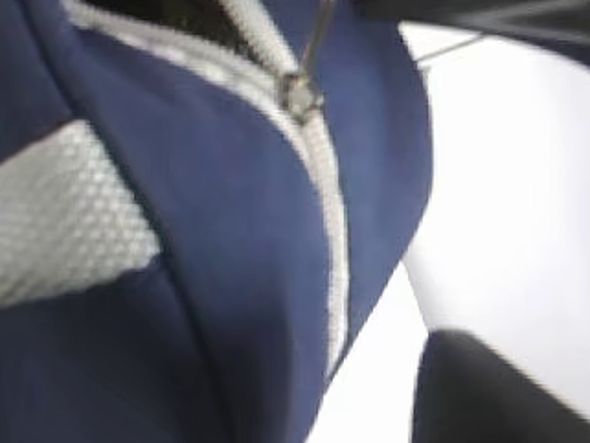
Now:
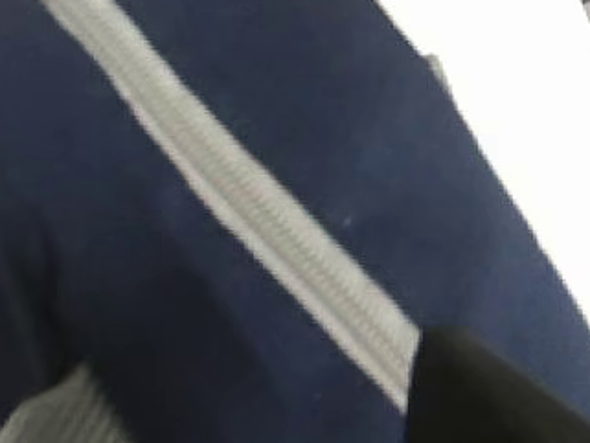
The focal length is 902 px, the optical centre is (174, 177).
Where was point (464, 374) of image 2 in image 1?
on the gripper
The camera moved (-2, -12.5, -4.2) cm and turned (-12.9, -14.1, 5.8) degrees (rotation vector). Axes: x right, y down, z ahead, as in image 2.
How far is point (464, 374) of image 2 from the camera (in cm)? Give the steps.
Same point in image 1: it moves with the camera, so can't triangulate
Estimated depth ~ 10.2 cm
